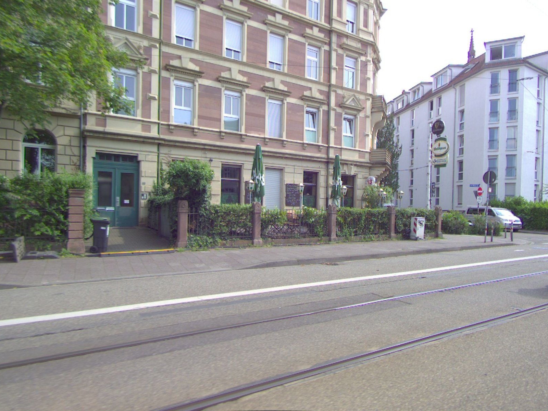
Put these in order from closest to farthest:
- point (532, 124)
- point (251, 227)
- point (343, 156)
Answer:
point (251, 227) < point (343, 156) < point (532, 124)

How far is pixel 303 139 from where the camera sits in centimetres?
2012

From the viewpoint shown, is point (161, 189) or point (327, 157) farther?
point (327, 157)

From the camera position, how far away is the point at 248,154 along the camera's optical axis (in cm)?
1835

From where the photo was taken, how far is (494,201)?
33.2 meters

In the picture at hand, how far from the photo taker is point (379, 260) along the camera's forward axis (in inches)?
387

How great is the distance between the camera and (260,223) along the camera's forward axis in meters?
12.1

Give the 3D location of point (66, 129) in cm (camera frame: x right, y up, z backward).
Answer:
(-859, 303, -1397)

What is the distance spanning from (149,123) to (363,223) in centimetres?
1073

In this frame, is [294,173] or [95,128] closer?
[95,128]

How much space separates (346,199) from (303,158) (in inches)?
171

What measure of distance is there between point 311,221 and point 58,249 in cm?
861

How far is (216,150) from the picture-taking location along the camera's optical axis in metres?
17.4

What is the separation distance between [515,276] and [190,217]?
8846mm

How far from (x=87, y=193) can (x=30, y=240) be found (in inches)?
70.5

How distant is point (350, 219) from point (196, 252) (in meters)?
7.51

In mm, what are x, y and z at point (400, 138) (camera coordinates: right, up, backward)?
(18689, 9449, -49927)

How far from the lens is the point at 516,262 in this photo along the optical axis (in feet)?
31.5

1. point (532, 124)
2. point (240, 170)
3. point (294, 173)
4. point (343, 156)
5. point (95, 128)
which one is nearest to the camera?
point (95, 128)

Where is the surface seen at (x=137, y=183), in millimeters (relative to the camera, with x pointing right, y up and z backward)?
(-6212, 963, -15334)

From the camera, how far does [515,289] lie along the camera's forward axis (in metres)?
6.26

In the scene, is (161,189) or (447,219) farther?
(447,219)

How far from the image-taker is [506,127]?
33.7 metres
